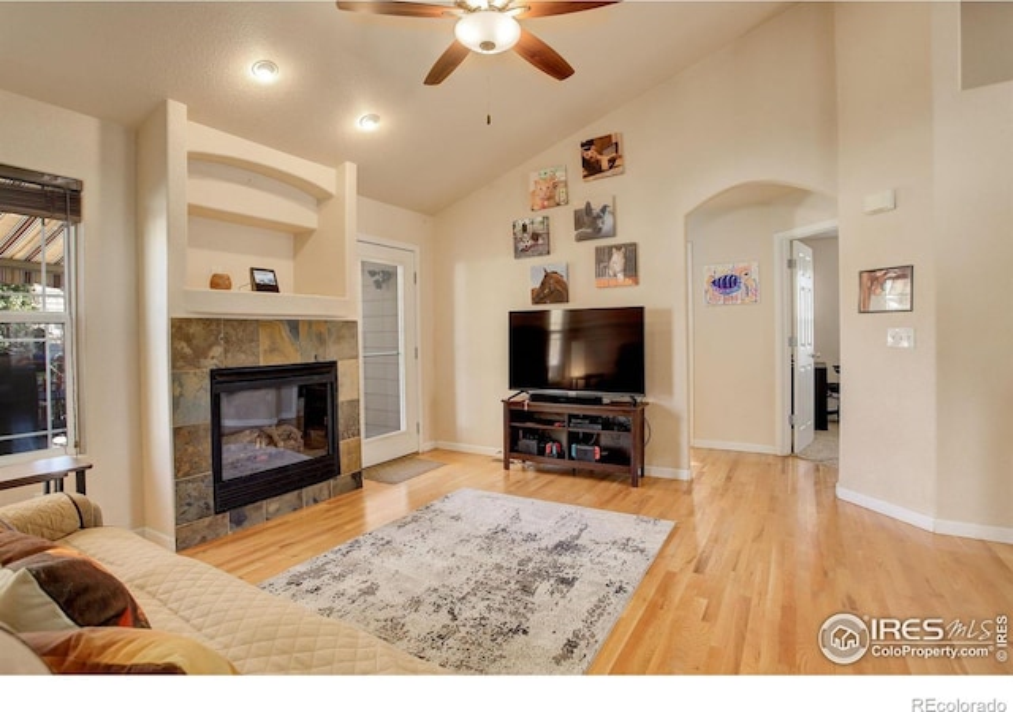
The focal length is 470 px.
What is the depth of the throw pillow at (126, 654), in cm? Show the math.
Edges: (15, 635), (237, 674)
Actual size ≈ 36.6 cm
Size in the image = √((237 − 15)² + (674 − 635)²) = 225 px
Distance = focal length × actual size / size in the image = 470 × 36.6 / 225 = 76.5 cm
